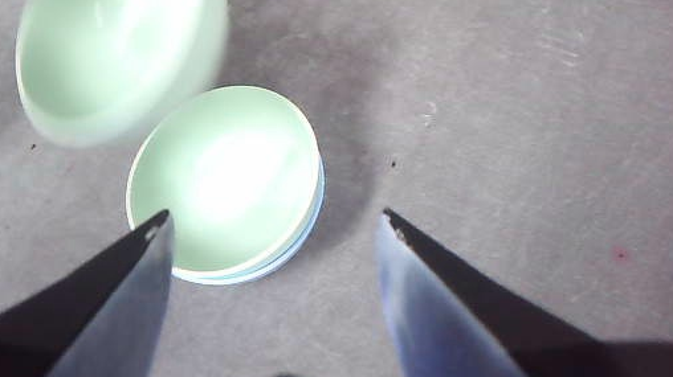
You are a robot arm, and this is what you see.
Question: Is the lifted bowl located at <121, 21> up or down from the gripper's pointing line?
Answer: Shift down.

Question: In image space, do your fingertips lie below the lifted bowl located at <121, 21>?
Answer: Yes.

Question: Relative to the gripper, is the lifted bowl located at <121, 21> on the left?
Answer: Yes

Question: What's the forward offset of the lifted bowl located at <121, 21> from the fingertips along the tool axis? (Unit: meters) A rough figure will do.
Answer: Still 0.34 m.

